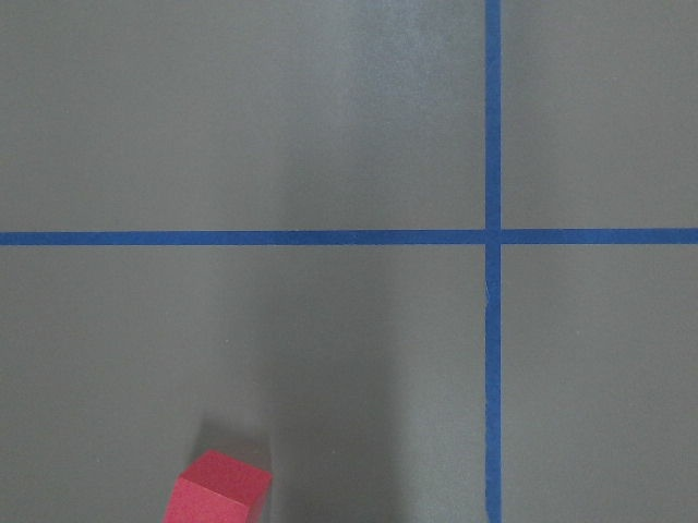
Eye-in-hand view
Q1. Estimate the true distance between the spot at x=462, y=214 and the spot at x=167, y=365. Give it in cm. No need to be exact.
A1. approximately 24 cm

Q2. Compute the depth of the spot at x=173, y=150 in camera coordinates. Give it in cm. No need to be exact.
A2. approximately 37 cm

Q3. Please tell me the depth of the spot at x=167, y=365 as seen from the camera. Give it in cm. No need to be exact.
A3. approximately 37 cm

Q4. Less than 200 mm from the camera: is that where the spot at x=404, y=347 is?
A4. no

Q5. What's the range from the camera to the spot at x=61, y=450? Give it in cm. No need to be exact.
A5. approximately 38 cm

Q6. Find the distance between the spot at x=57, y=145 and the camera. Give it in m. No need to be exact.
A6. approximately 0.38 m

